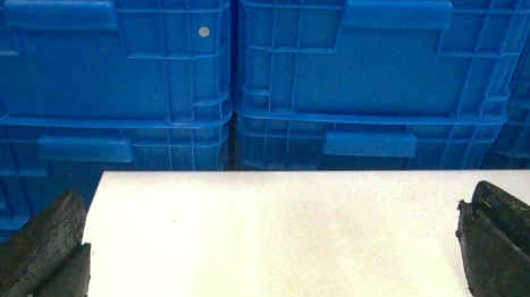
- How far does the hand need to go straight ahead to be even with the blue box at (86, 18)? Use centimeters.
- 32.3 cm in the pointing direction.
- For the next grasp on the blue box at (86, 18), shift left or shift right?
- Left, as far as I can tell.
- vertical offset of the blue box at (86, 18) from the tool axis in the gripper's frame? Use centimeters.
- The gripper should go 7.5 cm down.
